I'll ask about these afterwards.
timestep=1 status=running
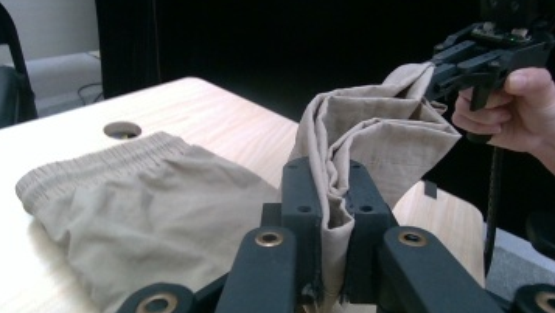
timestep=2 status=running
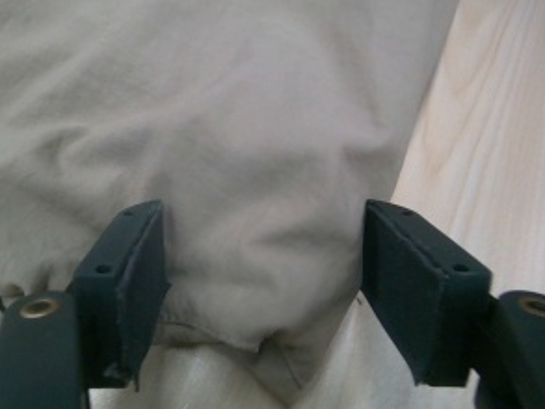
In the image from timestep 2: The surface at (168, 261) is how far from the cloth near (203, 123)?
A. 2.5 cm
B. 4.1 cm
B. 4.1 cm
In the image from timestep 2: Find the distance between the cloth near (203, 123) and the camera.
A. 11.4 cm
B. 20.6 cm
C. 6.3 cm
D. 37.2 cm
A. 11.4 cm
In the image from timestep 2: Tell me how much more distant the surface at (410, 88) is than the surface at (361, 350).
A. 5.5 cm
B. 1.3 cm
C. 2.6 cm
A. 5.5 cm
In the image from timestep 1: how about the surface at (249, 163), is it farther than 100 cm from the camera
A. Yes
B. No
B. No
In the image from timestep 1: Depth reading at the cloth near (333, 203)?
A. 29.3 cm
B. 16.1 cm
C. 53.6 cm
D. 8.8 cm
D. 8.8 cm
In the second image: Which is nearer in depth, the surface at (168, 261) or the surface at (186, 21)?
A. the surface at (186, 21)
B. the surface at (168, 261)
B. the surface at (168, 261)
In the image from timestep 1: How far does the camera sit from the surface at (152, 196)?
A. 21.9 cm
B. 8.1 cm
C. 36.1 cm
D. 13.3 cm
C. 36.1 cm
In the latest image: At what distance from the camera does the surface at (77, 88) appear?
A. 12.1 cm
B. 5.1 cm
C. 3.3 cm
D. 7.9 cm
A. 12.1 cm
